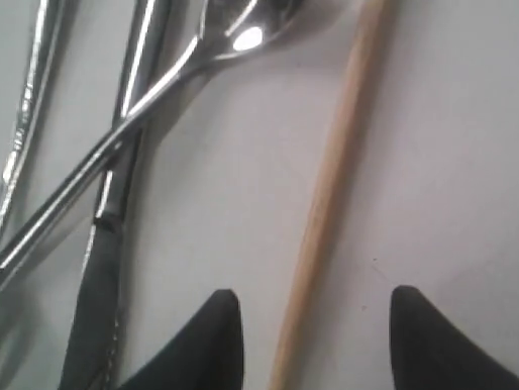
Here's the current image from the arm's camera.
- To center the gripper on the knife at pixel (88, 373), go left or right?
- left
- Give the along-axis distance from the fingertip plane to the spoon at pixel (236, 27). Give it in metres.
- 0.06 m
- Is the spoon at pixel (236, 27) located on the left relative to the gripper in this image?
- yes
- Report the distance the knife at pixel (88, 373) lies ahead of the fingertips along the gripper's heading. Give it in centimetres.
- 4 cm
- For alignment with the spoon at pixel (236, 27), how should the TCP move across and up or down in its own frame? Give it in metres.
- left 0.02 m, up 0.07 m
